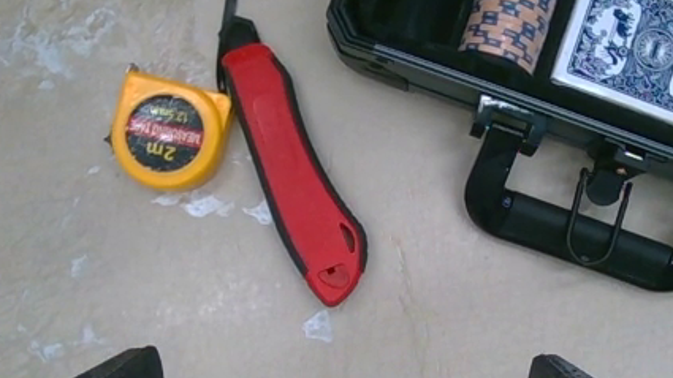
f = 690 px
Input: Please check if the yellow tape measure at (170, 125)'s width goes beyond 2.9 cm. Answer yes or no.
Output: Yes
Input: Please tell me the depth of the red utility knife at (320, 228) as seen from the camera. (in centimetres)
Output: Roughly 35.0 cm.
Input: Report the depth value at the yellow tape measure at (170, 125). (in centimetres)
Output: I'd say 34.9 cm.
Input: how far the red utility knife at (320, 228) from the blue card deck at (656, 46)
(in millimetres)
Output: I get 196 mm.
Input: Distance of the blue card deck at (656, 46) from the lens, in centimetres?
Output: 35.0 cm from the camera.
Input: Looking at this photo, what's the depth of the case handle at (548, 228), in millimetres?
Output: I'd estimate 354 mm.
